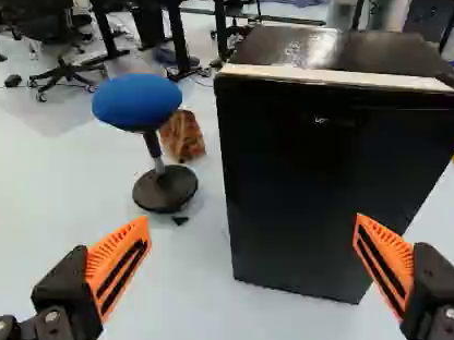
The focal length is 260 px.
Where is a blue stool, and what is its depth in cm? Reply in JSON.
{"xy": [135, 102], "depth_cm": 86.0}
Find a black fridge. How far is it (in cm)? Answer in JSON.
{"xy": [344, 124], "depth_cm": 48.1}
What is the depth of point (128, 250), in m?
0.151
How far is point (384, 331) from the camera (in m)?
0.860
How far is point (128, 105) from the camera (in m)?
0.851
